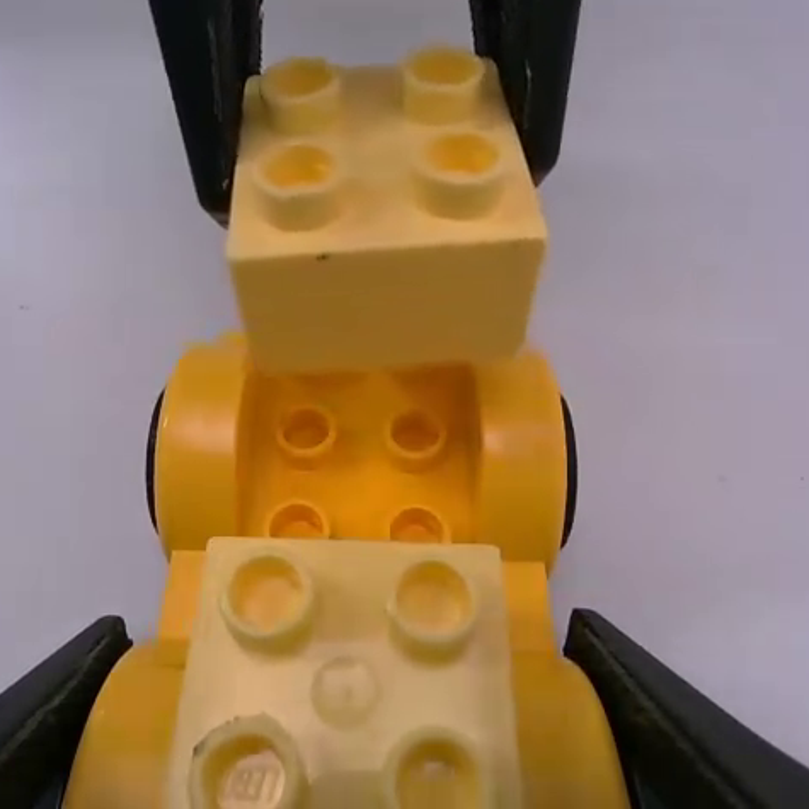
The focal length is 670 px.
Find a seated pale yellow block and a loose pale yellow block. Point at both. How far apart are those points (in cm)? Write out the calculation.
Seated pale yellow block: at (343, 658), depth ≈ 6.5 cm
Loose pale yellow block: at (385, 297), depth ≈ 7.1 cm
Difference across the image ≈ 3.7 cm
Depth difference = 7.1 - 6.5 = 0.6 cm
Straight-line distance = sqrt(difference across the image^2 + depth difference^2) = sqrt(3.7^2 + 0.6^2) = 3.7 cm
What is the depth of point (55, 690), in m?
0.071
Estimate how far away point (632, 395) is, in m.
0.132
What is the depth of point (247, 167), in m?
0.074
